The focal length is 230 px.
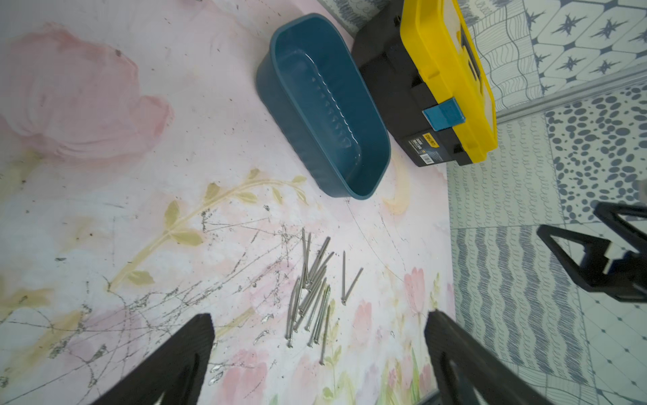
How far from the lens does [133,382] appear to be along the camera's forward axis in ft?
0.204

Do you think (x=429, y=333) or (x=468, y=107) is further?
(x=468, y=107)

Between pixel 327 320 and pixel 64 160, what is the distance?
34.1 cm

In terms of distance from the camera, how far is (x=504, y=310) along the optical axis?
668mm

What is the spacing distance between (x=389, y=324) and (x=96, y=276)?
45.6 centimetres

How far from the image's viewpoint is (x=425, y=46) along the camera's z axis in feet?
1.116

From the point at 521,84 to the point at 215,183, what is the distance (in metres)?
0.837

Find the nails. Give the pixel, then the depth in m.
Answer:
(311, 298), 0.333 m

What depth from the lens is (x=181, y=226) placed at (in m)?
0.234

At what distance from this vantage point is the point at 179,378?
0.079 metres

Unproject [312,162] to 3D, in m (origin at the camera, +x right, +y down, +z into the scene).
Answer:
(-0.010, -0.048, 0.332)

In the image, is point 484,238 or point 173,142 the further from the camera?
point 484,238

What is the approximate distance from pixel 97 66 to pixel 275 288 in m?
0.280

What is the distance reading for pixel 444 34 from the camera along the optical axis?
33.5 cm

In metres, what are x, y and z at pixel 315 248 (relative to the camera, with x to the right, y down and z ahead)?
(-0.006, 0.074, 0.350)

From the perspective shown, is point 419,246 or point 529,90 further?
point 529,90

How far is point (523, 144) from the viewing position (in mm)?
710

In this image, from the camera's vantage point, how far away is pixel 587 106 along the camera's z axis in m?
0.624
